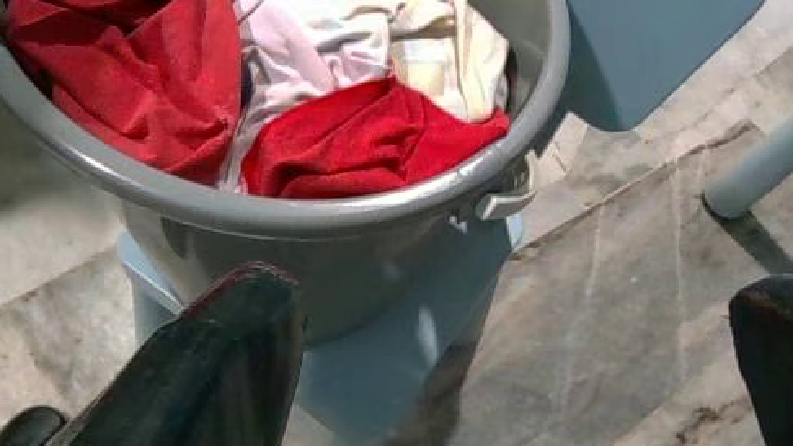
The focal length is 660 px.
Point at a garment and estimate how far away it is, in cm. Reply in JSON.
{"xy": [374, 138], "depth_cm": 35.0}
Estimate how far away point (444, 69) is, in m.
0.41
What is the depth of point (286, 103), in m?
0.35
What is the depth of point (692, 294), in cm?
110.5
